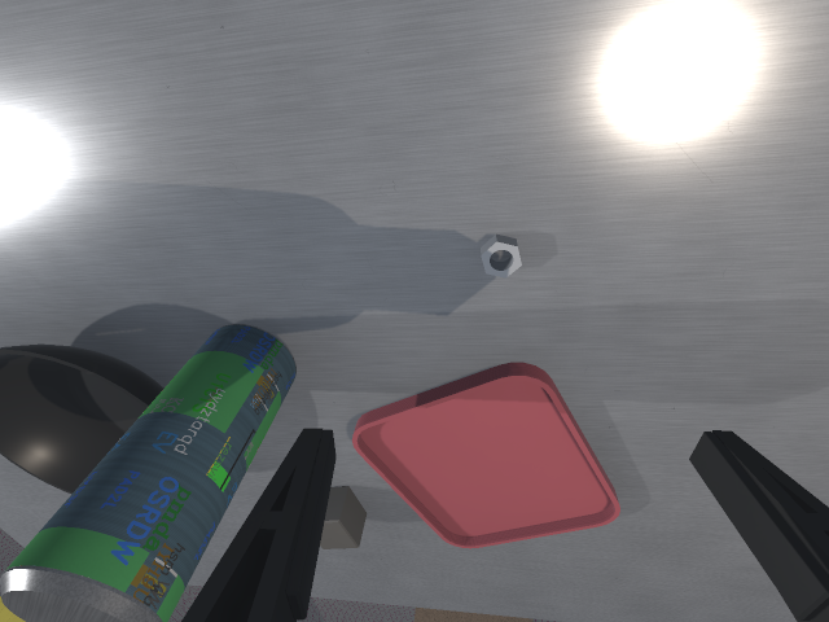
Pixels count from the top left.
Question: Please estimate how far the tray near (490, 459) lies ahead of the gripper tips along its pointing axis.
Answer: Around 10.7 centimeters.

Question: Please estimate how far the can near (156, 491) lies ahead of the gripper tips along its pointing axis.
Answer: Around 2.4 centimeters.

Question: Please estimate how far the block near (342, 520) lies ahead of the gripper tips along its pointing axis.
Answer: Around 10.0 centimeters.

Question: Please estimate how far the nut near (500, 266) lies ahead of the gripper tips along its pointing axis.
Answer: Around 10.2 centimeters.

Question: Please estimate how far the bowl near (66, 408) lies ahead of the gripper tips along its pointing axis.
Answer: Around 14.1 centimeters.

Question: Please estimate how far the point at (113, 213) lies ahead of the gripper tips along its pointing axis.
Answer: Around 13.0 centimeters.

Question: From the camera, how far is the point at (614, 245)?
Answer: Around 18.0 centimeters.

